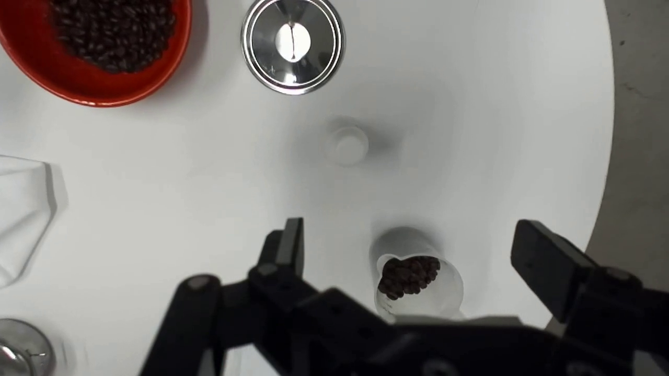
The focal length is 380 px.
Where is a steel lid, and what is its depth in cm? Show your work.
Location: (291, 29)
Edge pixels: (242, 47), (344, 47)
Span in pixels = 344 - 242 = 102 px
True span ≈ 9.8 cm
Depth = focal length × true span / span in pixels = 380 × 9.8 / 102 = 36.5 cm
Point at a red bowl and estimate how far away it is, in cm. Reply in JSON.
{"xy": [75, 80], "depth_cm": 34.4}
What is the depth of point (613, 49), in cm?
118.9
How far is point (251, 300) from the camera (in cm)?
11.1
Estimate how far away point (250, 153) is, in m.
0.402
